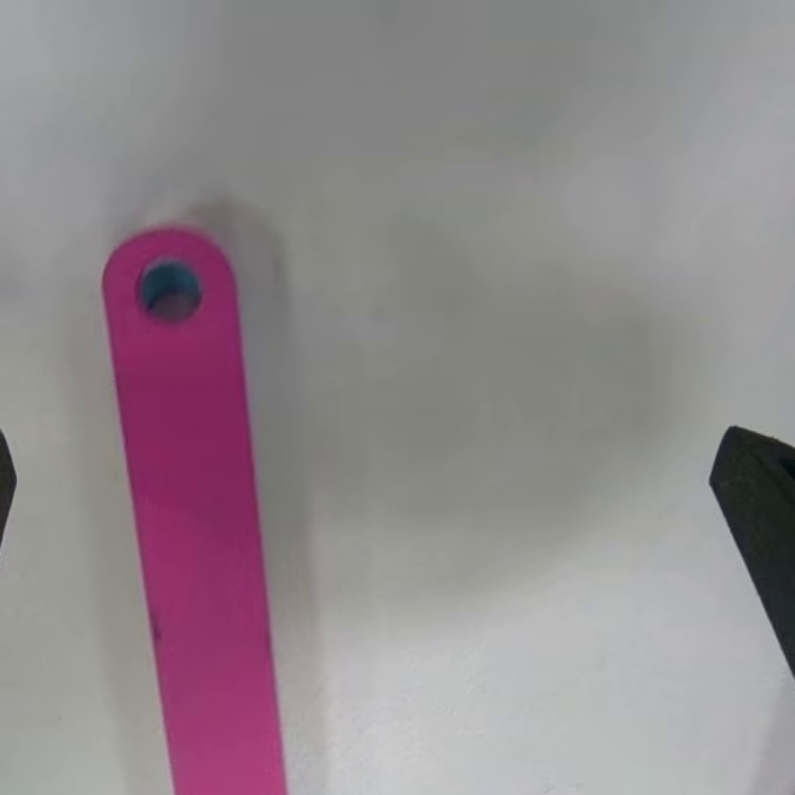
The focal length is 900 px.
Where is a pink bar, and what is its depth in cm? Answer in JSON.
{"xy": [197, 587], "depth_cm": 14.7}
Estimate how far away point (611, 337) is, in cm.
15.1
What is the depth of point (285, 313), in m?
0.146
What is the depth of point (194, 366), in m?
0.136
